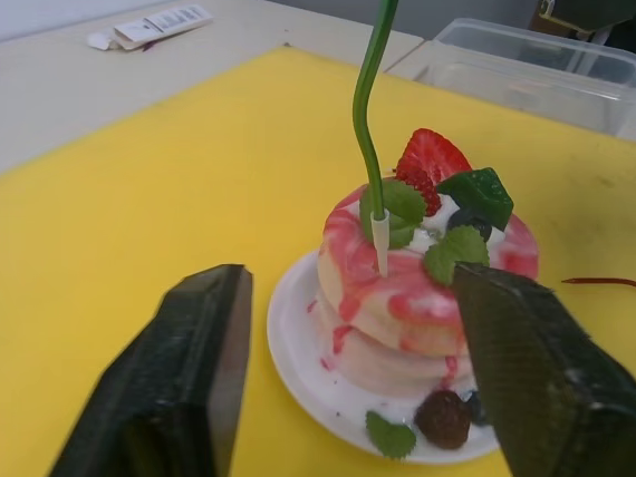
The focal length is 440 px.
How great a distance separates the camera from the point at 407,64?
53.9 centimetres

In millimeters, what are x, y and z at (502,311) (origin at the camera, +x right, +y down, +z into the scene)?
(31, 12, 75)

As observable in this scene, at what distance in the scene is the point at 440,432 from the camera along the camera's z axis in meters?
0.156

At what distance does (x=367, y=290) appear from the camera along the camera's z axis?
15.0 cm

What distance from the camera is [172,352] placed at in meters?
0.061

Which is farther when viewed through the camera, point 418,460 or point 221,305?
point 418,460

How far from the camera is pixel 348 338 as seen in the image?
0.165 meters

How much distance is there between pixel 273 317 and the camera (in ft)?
0.650

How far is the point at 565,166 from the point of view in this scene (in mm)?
363

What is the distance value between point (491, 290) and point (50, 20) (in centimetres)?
61.4

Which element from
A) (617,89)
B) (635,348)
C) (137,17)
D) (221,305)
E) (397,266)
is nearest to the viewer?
(221,305)

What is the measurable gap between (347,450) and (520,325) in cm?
12.0

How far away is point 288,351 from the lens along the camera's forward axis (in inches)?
7.25

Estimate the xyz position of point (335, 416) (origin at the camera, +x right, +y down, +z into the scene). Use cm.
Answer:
(0.6, 6.7, 16.5)

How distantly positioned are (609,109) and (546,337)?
0.445m

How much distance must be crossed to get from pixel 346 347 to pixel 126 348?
11.3 cm

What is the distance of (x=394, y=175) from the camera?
170 millimetres

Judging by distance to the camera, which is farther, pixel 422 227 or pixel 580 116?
pixel 580 116

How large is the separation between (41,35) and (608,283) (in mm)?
605

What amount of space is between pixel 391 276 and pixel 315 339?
56 millimetres

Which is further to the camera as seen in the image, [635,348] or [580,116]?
[580,116]

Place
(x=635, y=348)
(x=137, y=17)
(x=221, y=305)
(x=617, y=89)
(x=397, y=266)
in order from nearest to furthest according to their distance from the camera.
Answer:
(x=221, y=305)
(x=397, y=266)
(x=635, y=348)
(x=617, y=89)
(x=137, y=17)

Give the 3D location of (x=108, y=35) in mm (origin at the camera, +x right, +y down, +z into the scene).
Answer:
(-241, -234, 502)
